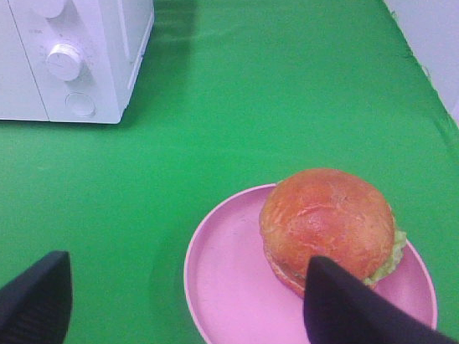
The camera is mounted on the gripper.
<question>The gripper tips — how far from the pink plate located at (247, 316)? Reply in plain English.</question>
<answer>10.3 inches away.</answer>
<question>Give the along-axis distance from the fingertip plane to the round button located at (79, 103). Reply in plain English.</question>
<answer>The round button located at (79, 103) is 16.2 inches ahead.</answer>
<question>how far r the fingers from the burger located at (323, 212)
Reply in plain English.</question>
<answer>Looks like 8.8 inches.</answer>
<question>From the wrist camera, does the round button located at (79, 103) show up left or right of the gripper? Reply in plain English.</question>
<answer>left</answer>
